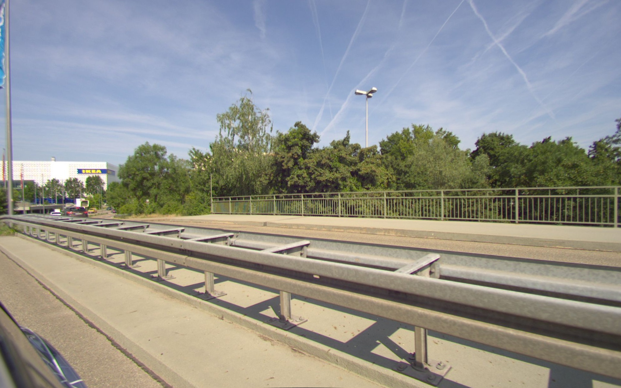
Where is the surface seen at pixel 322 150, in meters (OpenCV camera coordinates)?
(1.10, -2.63, 20.49)

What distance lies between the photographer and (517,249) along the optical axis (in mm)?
7748

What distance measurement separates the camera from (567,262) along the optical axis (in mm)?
6139

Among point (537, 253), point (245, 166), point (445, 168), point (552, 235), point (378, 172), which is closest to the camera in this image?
point (537, 253)

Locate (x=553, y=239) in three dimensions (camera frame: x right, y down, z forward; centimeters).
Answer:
(614, 112, 800)

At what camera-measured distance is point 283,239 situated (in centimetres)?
1048

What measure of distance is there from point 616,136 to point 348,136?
33.3 m

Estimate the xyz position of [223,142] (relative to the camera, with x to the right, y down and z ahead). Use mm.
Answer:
(-5605, -3317, 22010)

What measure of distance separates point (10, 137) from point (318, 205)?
15.4m

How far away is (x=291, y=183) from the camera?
18.5m

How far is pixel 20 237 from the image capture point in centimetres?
1232

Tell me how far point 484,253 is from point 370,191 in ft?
35.1

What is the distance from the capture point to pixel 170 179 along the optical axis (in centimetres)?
3433

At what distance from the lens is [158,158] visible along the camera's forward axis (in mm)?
34425

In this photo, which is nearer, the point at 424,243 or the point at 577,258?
the point at 577,258

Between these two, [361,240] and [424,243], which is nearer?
[424,243]

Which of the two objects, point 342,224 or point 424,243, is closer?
point 424,243

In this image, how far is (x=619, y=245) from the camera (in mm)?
7213

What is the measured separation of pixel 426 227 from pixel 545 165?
104ft

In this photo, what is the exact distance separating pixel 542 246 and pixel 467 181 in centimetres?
2979

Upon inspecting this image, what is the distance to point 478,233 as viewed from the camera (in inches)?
359

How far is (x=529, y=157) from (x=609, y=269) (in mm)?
38277

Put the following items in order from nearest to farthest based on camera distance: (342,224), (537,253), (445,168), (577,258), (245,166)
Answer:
(577,258)
(537,253)
(342,224)
(245,166)
(445,168)
